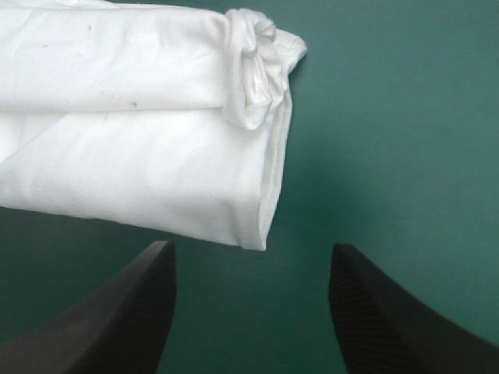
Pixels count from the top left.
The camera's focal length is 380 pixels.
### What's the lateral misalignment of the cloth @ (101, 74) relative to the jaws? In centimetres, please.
left: 7.7 cm

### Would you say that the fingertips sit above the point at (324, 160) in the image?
no

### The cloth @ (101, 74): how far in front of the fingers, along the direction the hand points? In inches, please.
4.0 in

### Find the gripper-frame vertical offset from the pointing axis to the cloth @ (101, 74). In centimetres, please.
up: 4.8 cm

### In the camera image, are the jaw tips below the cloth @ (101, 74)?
yes

